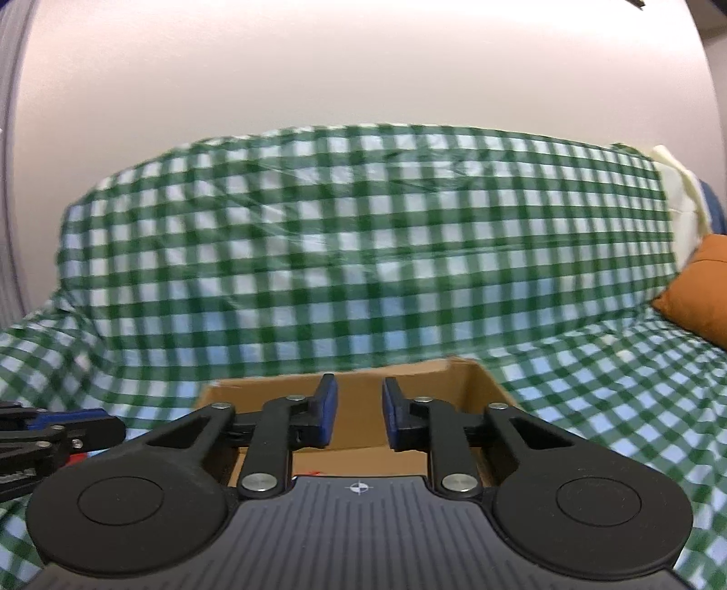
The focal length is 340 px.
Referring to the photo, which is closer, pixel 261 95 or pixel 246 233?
pixel 246 233

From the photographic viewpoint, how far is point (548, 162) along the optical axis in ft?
1.92

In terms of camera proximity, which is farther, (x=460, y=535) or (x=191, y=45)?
(x=191, y=45)

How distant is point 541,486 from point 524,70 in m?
0.97

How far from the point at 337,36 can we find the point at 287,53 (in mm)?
123

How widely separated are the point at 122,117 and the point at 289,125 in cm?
44.7

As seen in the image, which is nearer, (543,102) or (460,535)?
(460,535)

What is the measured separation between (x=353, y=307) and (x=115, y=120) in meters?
0.76

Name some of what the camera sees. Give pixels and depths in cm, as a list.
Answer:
- green-and-white checked cover (364, 255): 55.4 cm

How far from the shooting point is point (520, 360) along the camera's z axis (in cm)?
54.9

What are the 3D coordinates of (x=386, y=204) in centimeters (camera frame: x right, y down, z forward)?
(4.5, -16.7, 55.5)

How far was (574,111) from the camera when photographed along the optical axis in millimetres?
696

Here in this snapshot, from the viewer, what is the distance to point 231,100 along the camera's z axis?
2.053 ft

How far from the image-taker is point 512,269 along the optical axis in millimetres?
577

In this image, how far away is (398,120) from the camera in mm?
678

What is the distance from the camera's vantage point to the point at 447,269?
0.57 m

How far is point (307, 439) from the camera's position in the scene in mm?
90

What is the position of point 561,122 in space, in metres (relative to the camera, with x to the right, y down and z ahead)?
(0.546, -0.492, 0.703)
